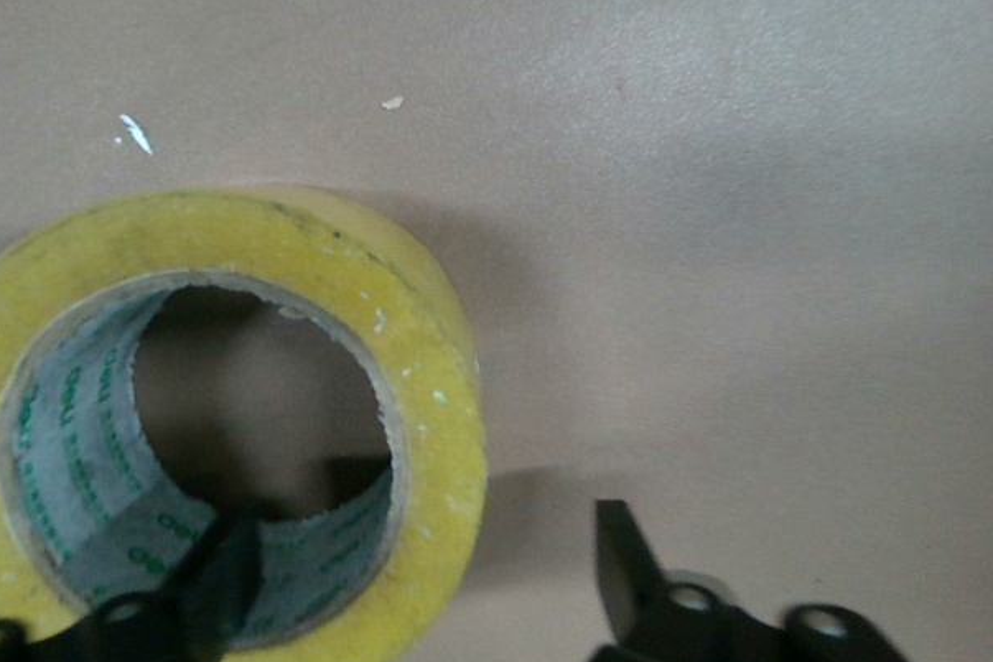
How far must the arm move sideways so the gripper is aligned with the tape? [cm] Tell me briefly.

Close to 7.6cm left.

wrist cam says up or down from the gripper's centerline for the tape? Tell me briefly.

Up in the wrist-cam view.

